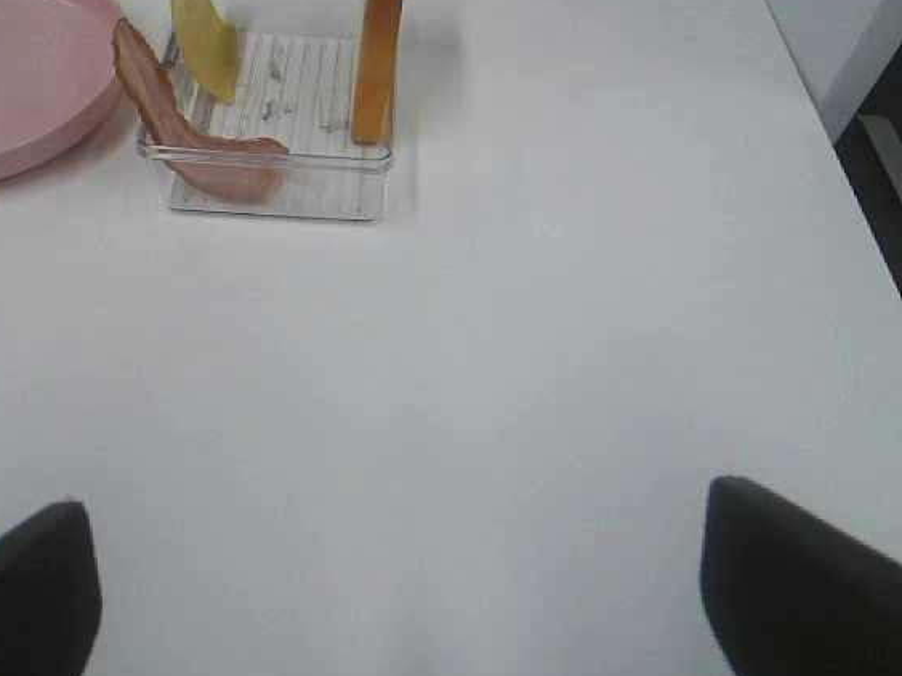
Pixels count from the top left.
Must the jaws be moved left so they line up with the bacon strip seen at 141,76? yes
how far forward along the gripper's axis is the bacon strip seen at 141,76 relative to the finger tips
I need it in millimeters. Approx. 332 millimeters.
